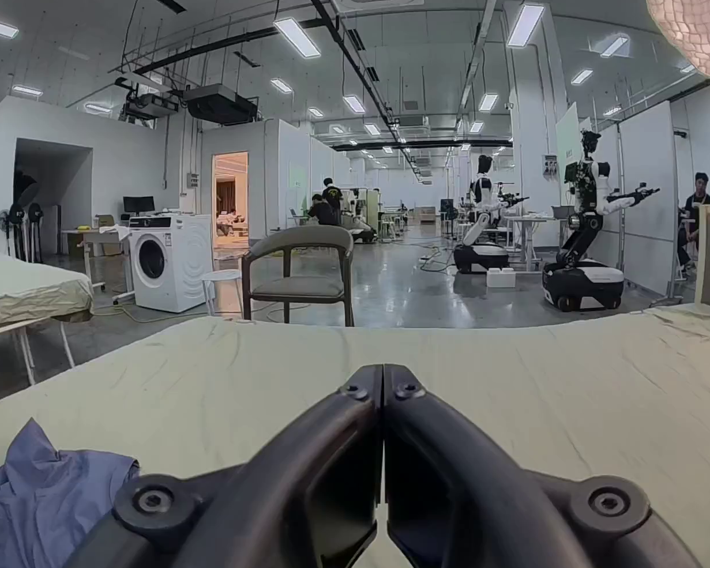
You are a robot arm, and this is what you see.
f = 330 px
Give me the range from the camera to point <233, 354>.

86.6 cm

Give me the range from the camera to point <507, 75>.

522.6 cm

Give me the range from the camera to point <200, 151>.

735.9 cm

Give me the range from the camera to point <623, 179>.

255.0 cm

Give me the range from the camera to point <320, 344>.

94.9 cm

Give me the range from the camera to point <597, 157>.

216.3 cm

